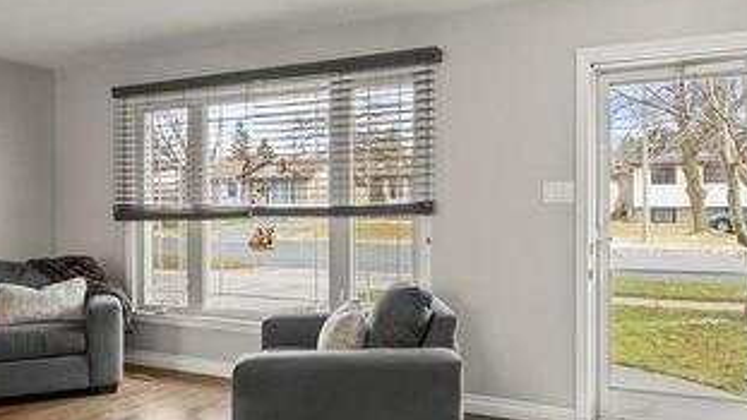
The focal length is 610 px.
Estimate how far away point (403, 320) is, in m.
2.73
